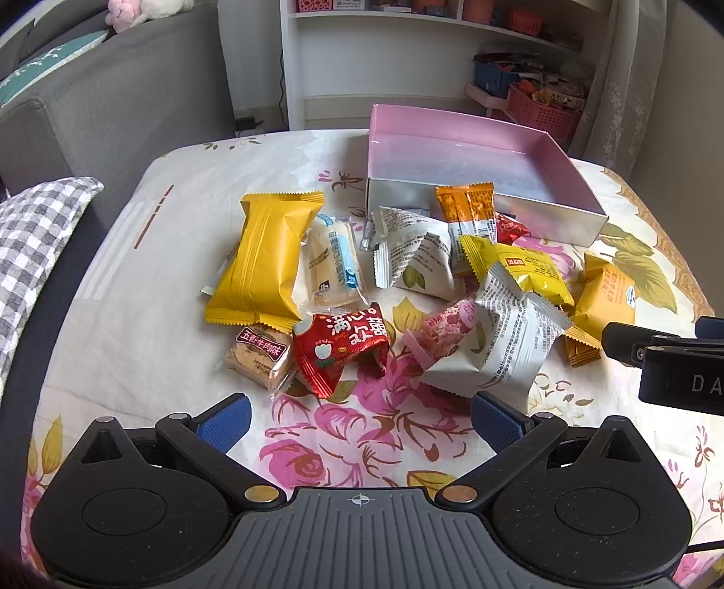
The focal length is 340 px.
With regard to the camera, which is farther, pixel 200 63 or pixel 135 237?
pixel 200 63

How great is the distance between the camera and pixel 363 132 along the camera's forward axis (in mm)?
420

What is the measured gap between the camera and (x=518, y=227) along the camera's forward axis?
0.839 ft

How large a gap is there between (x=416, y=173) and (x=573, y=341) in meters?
0.245

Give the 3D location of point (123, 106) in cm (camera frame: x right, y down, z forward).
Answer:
(-40.4, -35.0, 38.2)

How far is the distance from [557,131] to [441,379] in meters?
1.022

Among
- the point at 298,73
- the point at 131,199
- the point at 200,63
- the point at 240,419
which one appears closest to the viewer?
the point at 240,419

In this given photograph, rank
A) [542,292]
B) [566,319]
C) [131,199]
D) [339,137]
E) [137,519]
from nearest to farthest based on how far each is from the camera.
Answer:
[137,519] → [566,319] → [542,292] → [131,199] → [339,137]

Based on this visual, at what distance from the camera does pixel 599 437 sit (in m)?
0.072

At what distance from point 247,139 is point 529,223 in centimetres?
38.0

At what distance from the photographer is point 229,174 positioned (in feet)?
1.177

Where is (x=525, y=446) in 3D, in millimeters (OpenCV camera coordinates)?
(42, 35, 76)

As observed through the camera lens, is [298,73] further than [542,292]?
Yes

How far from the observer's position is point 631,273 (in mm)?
288

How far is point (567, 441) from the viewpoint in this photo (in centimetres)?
8.0

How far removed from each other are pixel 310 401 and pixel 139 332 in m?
0.159

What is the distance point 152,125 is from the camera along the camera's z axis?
1.598 feet

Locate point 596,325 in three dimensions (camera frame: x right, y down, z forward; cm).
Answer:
(17.5, 0.9, 20.7)

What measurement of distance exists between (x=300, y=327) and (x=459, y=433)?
122mm

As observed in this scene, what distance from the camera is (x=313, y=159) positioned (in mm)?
377

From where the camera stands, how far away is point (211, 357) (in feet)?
0.748

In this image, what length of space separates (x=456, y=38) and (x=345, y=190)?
1.070 meters
